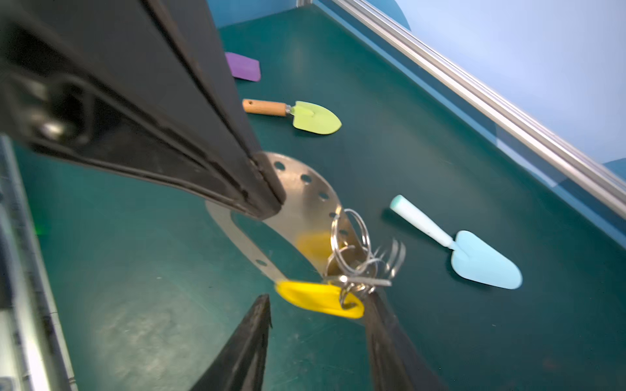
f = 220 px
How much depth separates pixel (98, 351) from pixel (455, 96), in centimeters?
Approx. 25.5 cm.
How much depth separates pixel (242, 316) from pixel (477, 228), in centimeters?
Approx. 10.4 cm.
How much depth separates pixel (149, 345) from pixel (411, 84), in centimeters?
Approx. 29.8 cm.
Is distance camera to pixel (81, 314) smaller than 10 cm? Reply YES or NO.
NO.
